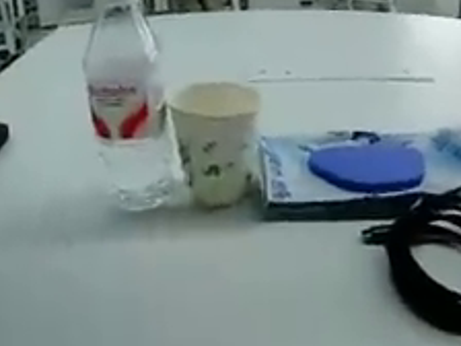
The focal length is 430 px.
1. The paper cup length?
96 millimetres
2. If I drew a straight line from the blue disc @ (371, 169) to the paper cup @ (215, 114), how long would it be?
142 millimetres
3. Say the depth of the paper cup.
311 millimetres
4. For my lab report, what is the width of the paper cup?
55 millimetres
